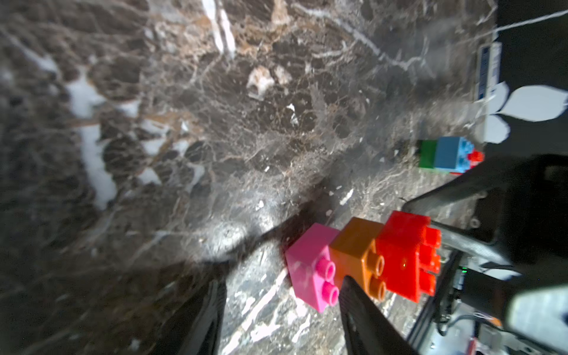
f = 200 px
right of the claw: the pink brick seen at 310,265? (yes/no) Yes.
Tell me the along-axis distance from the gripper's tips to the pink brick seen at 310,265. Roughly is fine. Around 1 cm to go.
